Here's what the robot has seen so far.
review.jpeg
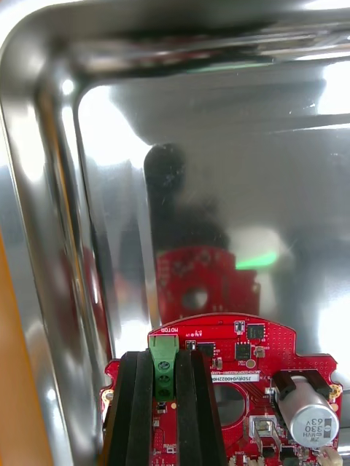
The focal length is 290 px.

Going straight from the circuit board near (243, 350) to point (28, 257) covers 3.9 in.
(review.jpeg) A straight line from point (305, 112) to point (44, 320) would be 5.9 in long.
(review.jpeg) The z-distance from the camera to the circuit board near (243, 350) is 4.8 in.
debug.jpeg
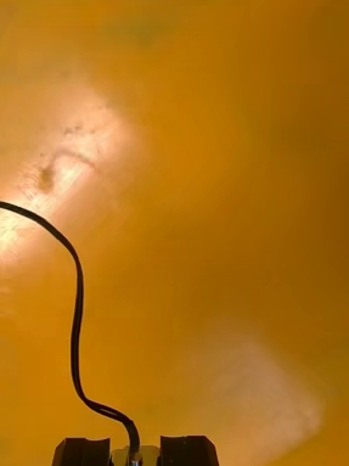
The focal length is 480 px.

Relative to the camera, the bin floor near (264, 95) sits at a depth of 4.6 in.
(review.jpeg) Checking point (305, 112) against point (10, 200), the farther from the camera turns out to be point (305, 112).
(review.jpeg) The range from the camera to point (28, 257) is 4.6 in.
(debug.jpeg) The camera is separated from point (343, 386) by 5.6 in.
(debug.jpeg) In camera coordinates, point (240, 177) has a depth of 4.9 in.
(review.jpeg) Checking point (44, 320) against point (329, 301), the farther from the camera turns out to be point (329, 301).
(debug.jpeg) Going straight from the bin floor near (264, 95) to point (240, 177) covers 0.8 in.
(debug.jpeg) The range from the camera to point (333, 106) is 4.6 in.
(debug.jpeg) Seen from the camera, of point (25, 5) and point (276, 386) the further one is point (276, 386).
